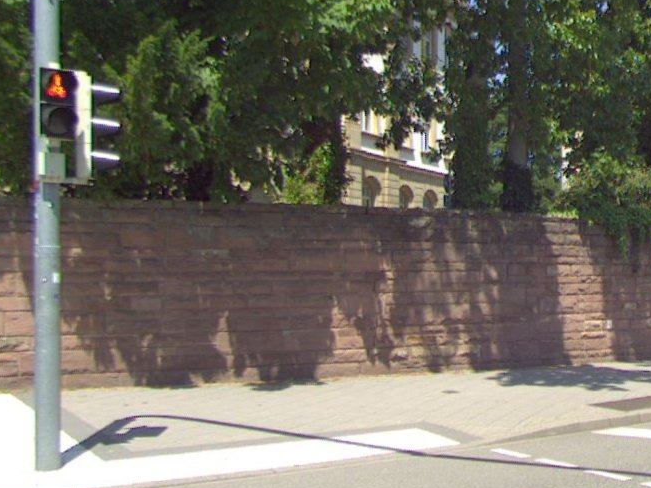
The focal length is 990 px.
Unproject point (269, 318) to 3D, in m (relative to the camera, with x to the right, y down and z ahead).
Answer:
(-0.70, 0.98, 13.96)

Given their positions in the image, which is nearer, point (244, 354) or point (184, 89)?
point (184, 89)

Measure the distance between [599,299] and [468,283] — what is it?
100 inches

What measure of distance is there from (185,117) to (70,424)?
4019 millimetres

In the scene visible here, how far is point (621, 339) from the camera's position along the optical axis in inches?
632

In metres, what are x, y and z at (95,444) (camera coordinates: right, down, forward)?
(-2.02, 1.77, 9.72)

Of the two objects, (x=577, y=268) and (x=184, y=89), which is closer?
(x=184, y=89)

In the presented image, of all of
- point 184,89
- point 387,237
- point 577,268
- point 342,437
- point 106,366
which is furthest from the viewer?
point 577,268

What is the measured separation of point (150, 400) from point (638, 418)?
567cm

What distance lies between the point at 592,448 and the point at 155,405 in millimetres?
5222

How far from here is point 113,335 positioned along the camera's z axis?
13566mm

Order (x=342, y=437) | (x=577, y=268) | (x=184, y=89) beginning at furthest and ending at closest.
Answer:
(x=577, y=268) > (x=184, y=89) > (x=342, y=437)

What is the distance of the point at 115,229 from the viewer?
13.5 metres

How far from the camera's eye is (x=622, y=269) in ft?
52.8

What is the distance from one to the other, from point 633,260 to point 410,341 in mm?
4433

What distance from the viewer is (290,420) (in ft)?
35.4

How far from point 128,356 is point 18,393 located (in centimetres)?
133

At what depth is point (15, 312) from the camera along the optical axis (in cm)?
1338

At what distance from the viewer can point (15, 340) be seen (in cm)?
1336

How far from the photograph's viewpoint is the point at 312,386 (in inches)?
515

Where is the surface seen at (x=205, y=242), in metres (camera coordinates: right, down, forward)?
(-1.50, -0.01, 13.75)

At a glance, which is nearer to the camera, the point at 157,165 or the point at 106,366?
the point at 106,366

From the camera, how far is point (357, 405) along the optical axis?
11765mm
